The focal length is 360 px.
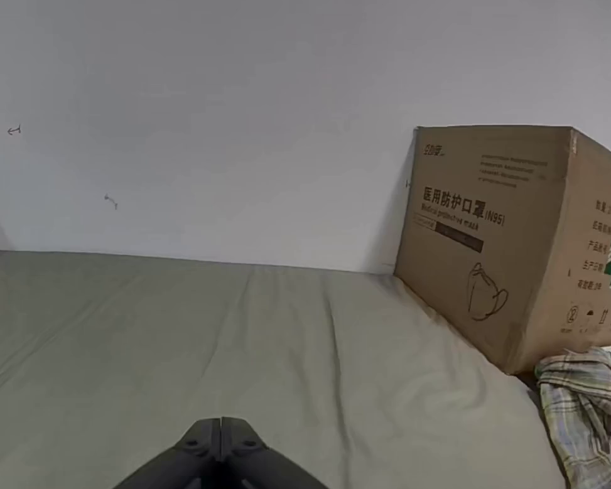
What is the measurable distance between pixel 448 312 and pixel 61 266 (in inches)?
40.83

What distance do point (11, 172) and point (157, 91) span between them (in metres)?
0.53

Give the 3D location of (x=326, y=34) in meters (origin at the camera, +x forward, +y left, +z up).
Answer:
(0.968, -0.093, 0.625)

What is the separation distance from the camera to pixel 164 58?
0.88 m

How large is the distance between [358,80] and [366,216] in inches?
16.73

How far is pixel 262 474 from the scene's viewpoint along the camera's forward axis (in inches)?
2.92

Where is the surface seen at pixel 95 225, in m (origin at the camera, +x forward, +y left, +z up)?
(0.936, 0.620, 0.069)

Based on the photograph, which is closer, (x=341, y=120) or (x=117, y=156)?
(x=117, y=156)

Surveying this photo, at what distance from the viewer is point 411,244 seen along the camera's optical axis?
112.0 cm

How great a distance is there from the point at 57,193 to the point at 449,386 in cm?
111.6

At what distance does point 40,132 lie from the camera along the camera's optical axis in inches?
32.34

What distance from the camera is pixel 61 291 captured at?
65.2 centimetres

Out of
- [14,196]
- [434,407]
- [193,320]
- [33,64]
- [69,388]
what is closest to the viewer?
[69,388]

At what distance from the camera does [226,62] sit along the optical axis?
0.92 meters

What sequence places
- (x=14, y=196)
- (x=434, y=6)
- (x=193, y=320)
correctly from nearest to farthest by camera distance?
1. (x=193, y=320)
2. (x=14, y=196)
3. (x=434, y=6)

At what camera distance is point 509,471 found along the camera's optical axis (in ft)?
1.24

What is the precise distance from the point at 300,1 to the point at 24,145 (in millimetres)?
940

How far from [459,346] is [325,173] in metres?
0.62

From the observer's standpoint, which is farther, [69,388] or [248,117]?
[248,117]

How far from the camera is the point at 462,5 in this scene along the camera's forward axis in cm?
102.0

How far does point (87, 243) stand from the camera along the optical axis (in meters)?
0.94

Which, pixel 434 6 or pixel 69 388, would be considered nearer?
pixel 69 388

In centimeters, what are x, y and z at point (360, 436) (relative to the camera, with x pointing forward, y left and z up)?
(41.9, -8.1, -24.3)
